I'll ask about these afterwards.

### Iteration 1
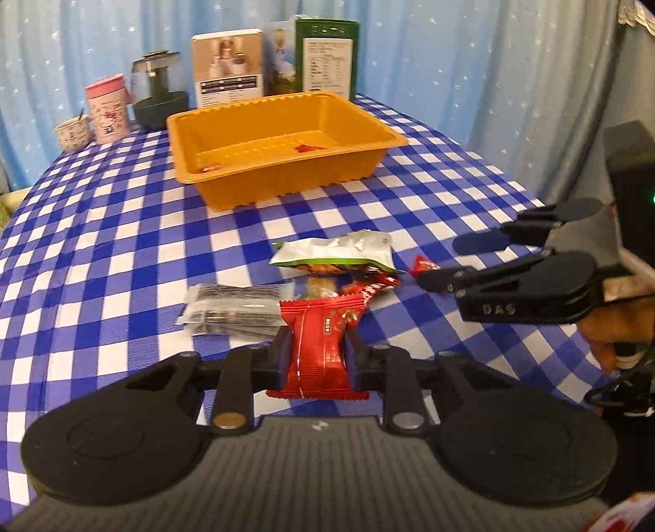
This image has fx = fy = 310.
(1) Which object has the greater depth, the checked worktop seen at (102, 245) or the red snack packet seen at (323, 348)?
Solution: the checked worktop

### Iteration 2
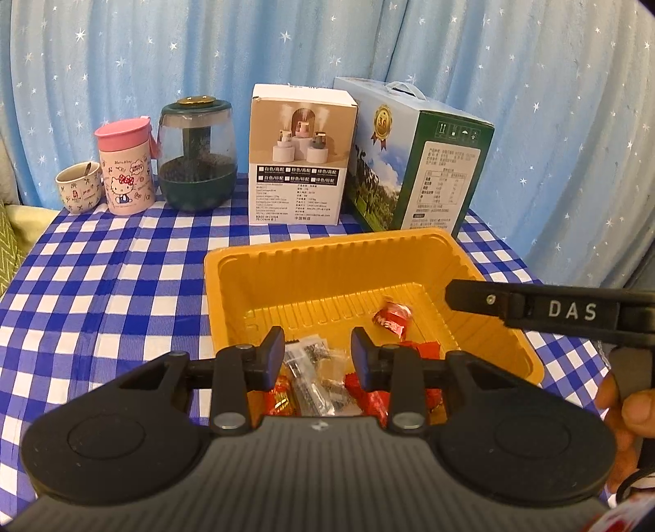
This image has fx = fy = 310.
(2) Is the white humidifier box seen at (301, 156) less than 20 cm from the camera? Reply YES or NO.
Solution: NO
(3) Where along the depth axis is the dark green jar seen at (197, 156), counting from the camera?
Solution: ~38.8 cm
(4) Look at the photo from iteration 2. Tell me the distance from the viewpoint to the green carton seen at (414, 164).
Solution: ~32.5 cm
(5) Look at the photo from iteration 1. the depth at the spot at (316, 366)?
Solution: ~13.1 cm
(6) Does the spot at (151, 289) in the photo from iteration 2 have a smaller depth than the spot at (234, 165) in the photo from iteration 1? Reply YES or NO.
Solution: YES
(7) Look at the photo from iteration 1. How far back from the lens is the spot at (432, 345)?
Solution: ~21.6 cm
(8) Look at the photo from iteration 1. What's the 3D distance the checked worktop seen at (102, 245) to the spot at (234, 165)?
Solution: ~20.9 cm
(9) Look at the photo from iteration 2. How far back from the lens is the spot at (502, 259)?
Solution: ~44.3 cm
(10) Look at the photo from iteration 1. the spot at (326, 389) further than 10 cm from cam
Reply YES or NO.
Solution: YES
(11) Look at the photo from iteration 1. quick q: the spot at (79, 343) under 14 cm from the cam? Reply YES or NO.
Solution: NO
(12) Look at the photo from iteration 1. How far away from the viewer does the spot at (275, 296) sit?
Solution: ~22.2 cm
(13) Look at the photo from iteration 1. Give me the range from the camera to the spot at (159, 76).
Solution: ~47.7 cm
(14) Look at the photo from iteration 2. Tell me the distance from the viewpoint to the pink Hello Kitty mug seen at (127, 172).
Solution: ~37.7 cm
